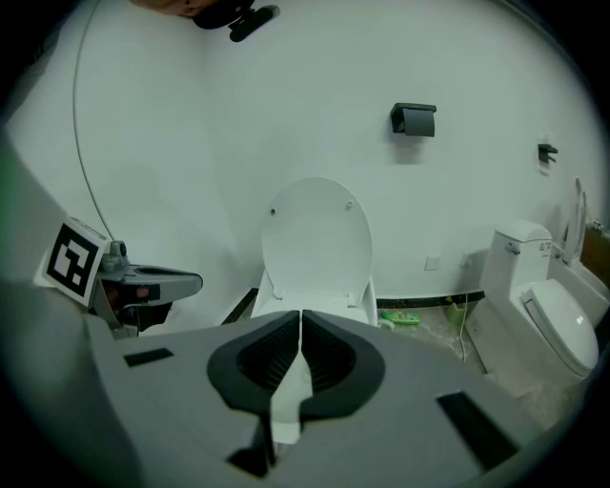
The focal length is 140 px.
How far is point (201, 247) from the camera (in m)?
0.745
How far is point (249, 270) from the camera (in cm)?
106.7
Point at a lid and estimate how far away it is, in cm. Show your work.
Location: (316, 244)
Edge pixels: (312, 293), (324, 178)
Size in pixels = sqrt((324 - 312)**2 + (293 - 178)**2) = 116 px
Actual size ~ 37.9 cm
Depth = focal length * actual size / size in pixels = 140 * 37.9 / 116 = 45.7 cm
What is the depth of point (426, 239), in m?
0.611
